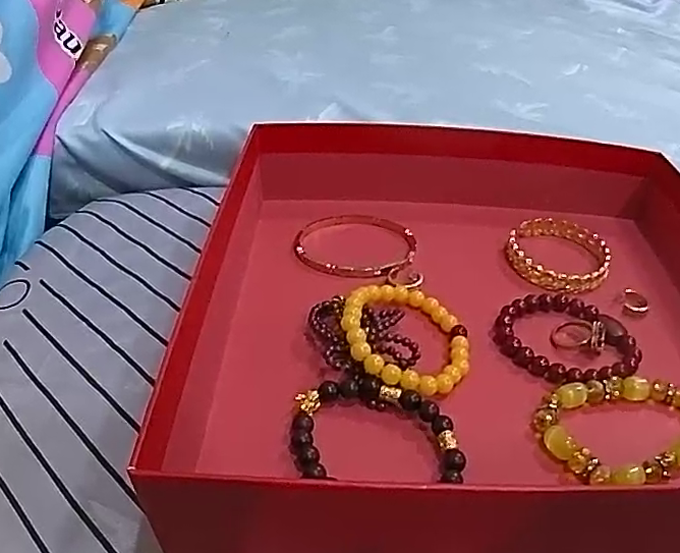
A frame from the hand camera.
Which one is farther, camera-wise: the spot at pixel (537, 194) or the spot at pixel (602, 118)?
spot at pixel (602, 118)

How far does the spot at pixel (377, 411) lie from the point of view of this shot in centimeters? Digits only.
23.0

Need the farther of the spot at pixel (665, 462) and the spot at pixel (147, 73) from the camera.
spot at pixel (147, 73)

